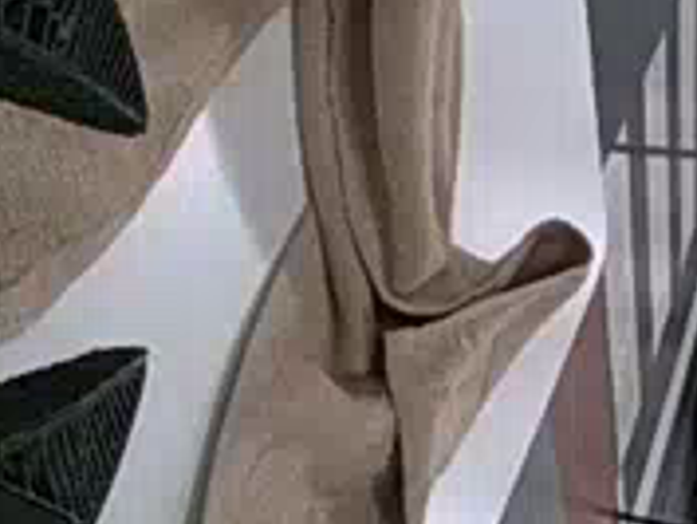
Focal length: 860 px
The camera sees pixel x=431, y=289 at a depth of 38.7 centimetres.
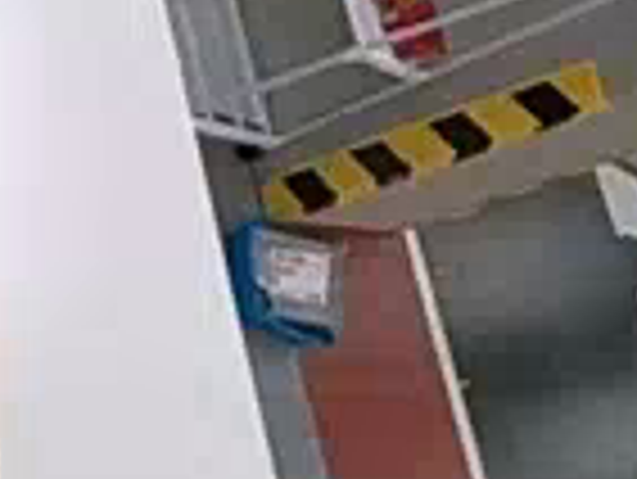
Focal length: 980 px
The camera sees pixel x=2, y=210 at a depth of 37.3 centimetres.
